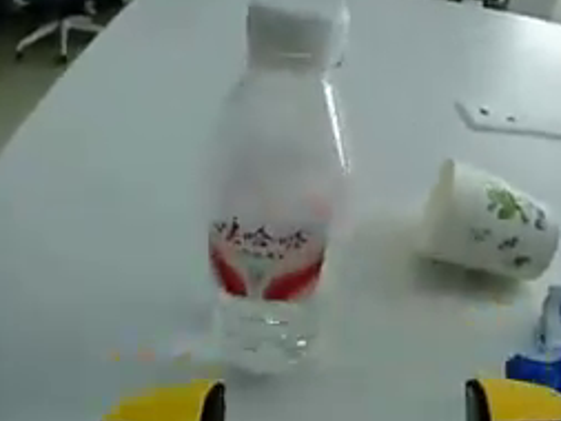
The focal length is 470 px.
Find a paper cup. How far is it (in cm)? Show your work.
Location: (491, 222)
Endpoints: (479, 271), (504, 181)
Apparent size = sqrt((504 - 479)^2 + (271 - 181)^2) = 93 px
Physical size ≈ 5.7 cm
Depth = focal length * physical size / apparent size = 470 * 5.7 / 93 = 28.8 cm
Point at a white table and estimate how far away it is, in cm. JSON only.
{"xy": [123, 162], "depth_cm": 33.1}
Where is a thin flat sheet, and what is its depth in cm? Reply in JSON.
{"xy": [548, 125], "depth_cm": 51.5}
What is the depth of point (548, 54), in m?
0.785
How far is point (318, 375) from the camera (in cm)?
22.0
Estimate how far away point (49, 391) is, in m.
0.178
